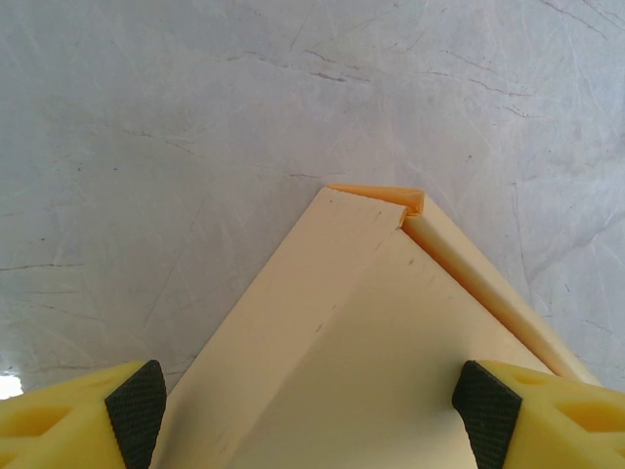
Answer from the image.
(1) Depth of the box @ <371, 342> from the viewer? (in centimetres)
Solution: Approximately 7.7 centimetres.
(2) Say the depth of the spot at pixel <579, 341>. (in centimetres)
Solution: Approximately 17.4 centimetres.
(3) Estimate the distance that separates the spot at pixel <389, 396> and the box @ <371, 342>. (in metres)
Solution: Approximately 0.015 metres.
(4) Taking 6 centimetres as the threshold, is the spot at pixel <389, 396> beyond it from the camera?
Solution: Yes.
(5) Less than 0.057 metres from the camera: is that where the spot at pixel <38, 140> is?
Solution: No.
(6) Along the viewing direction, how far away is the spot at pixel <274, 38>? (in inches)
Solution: Approximately 3.8 inches.
